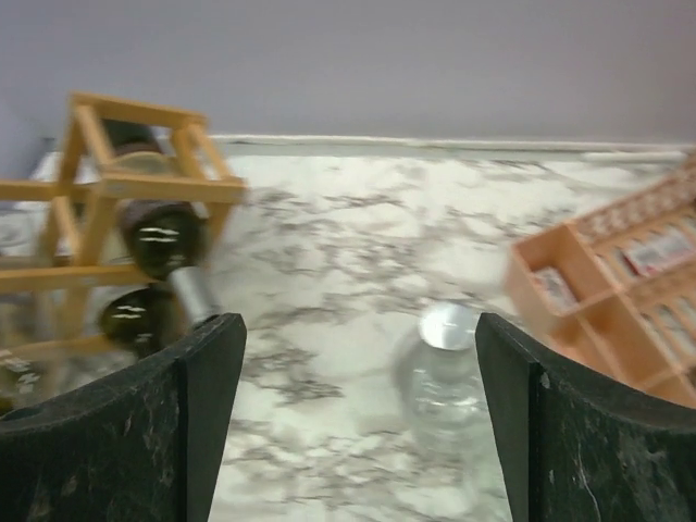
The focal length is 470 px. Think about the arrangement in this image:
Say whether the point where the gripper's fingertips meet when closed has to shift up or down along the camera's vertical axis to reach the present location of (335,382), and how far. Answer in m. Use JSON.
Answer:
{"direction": "down", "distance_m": 0.110}

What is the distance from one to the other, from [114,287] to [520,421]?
46.0cm

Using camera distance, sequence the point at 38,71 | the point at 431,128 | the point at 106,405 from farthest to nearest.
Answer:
the point at 38,71 > the point at 431,128 > the point at 106,405

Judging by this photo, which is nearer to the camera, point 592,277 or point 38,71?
point 592,277

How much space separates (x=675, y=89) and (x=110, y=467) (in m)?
0.644

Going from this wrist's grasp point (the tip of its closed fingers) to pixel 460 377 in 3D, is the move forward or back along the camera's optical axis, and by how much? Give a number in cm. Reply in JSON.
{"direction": "forward", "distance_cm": 17.0}

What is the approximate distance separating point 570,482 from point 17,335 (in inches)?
18.64

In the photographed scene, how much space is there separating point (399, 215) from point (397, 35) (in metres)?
0.209

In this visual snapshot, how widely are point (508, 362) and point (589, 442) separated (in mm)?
43

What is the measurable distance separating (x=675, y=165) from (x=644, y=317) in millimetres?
219

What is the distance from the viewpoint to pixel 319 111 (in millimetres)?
653

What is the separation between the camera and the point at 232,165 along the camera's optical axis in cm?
69.6

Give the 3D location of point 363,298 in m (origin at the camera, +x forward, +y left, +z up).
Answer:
(0.549, -0.019, -0.044)

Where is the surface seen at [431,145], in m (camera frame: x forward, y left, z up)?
(0.645, -0.115, 0.160)

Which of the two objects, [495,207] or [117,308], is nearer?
[117,308]

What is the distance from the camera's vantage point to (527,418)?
0.318 feet

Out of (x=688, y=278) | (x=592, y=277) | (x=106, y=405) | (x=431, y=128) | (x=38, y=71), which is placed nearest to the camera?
(x=106, y=405)

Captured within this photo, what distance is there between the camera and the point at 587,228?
476 mm

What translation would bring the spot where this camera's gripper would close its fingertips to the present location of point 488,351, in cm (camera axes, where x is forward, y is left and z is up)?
(-1.8, -3.5, -0.6)

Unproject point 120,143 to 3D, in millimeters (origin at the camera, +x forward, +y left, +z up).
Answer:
(479, 224, 116)

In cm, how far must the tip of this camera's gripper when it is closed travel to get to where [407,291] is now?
39.9

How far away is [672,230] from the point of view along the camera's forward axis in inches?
20.13

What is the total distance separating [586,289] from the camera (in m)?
0.457

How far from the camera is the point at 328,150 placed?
2.216 feet

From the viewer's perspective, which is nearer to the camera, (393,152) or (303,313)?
(303,313)

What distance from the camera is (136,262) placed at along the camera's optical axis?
44.1cm

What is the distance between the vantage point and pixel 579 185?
56.9 centimetres
